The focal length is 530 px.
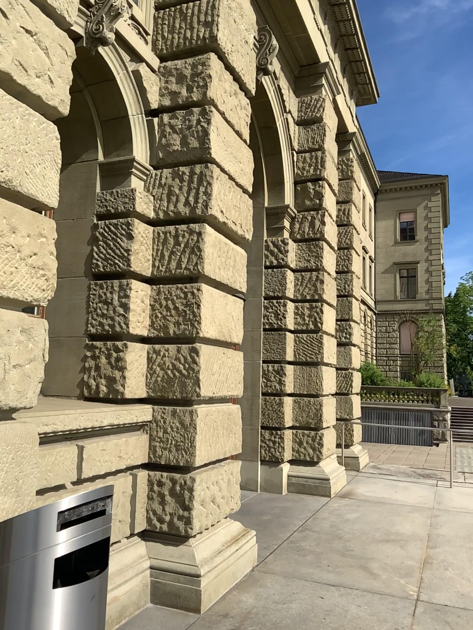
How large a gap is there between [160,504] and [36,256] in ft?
7.91

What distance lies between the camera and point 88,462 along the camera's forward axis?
11.8ft

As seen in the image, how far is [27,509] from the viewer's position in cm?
235

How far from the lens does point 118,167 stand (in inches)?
177

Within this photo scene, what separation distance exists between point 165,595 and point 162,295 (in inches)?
89.7

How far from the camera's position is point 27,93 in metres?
2.51

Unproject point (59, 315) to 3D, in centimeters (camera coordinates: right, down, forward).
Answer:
(-147, 6, 439)

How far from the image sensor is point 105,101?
14.6 feet

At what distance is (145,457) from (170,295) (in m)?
1.31

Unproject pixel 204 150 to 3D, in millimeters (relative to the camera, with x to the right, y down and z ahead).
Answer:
(-263, -1342, 4469)

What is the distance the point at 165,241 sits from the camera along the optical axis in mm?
4406

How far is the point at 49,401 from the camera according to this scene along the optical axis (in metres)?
3.35

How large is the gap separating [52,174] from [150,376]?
2014mm

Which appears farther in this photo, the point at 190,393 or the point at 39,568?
the point at 190,393

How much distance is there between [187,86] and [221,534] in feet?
12.5

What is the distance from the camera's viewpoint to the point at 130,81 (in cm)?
438

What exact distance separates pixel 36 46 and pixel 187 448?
2973 millimetres

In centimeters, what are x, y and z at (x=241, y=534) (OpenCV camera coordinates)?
(5, 192, 448)

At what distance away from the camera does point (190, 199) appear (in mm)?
4453

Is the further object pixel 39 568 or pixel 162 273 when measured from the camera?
pixel 162 273
